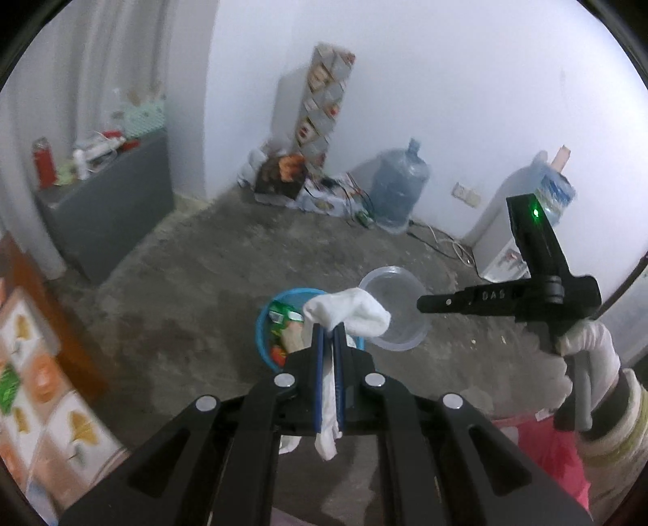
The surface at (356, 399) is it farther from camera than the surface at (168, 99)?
no
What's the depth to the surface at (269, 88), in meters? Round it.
1.06
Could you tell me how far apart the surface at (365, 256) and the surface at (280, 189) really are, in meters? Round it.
0.49
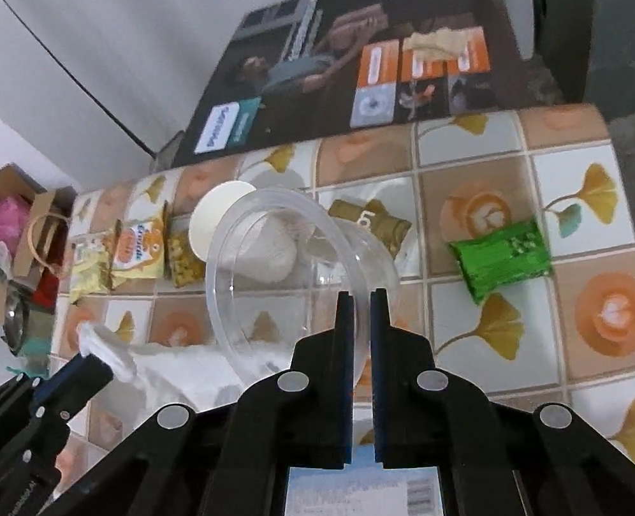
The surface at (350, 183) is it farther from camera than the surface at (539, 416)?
yes
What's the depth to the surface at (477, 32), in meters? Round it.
0.45
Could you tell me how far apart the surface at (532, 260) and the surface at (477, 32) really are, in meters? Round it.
0.38
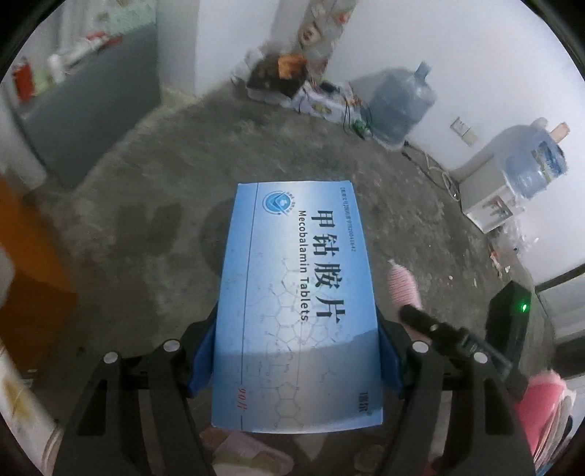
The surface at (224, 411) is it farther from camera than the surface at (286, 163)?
no
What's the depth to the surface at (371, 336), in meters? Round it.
0.09
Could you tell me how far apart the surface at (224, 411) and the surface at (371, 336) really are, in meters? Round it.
0.07
